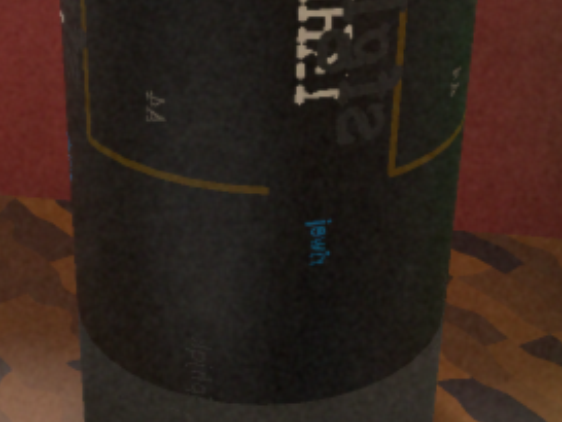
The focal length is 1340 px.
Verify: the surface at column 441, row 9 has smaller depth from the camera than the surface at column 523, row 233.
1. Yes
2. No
1
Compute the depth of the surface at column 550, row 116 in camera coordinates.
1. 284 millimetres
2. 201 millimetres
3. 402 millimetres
3
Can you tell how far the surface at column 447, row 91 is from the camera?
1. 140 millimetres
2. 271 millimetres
2
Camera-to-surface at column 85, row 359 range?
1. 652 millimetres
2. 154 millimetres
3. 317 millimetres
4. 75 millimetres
3
